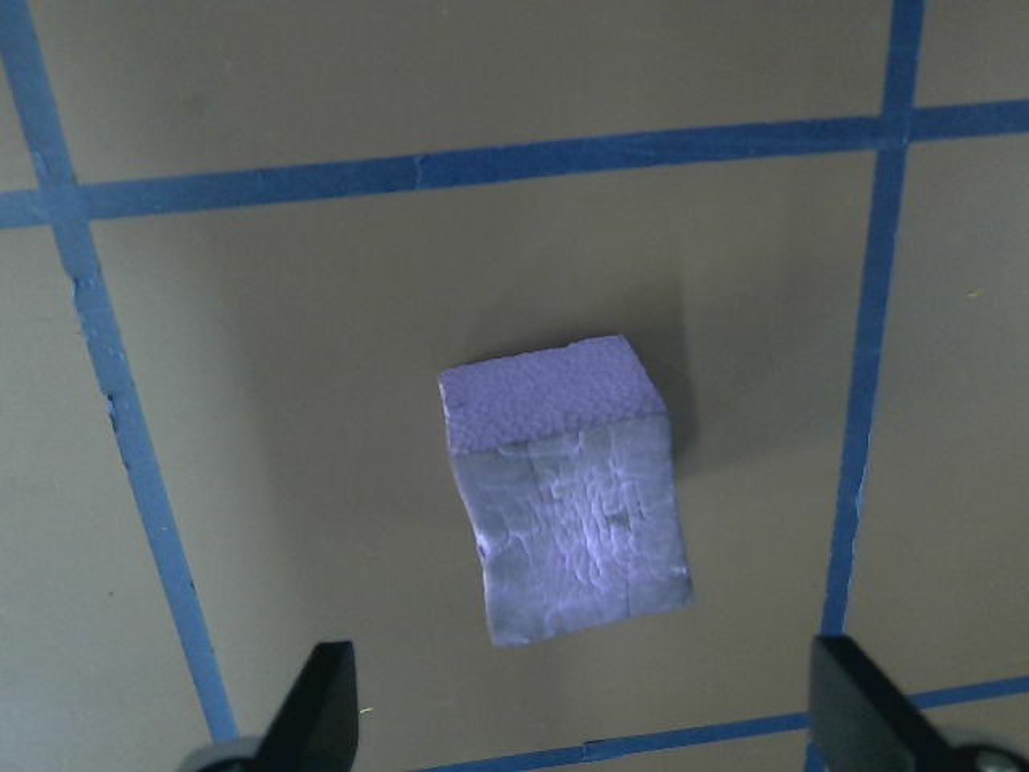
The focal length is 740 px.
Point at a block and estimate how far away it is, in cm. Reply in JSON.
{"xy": [558, 433], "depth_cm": 18.7}
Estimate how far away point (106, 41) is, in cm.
19.2
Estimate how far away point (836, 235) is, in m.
0.233
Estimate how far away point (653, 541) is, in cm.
20.0
